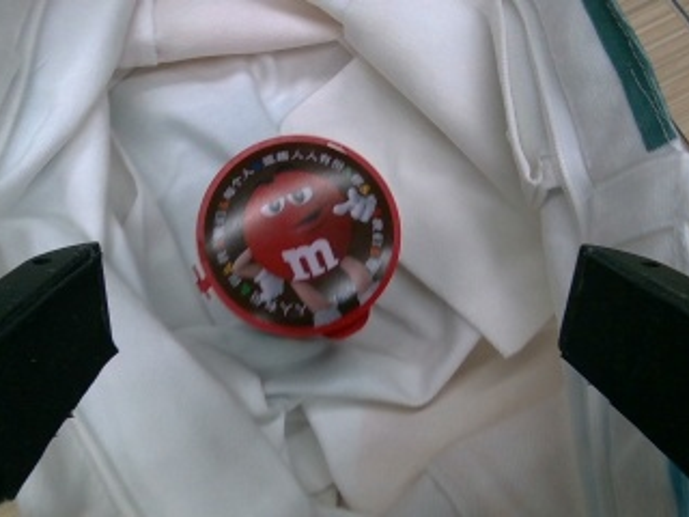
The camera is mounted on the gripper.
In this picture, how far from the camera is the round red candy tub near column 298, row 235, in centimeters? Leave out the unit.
14.4
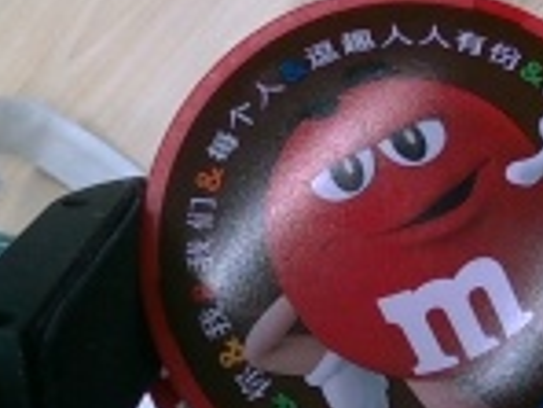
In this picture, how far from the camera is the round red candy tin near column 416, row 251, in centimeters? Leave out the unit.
9.0
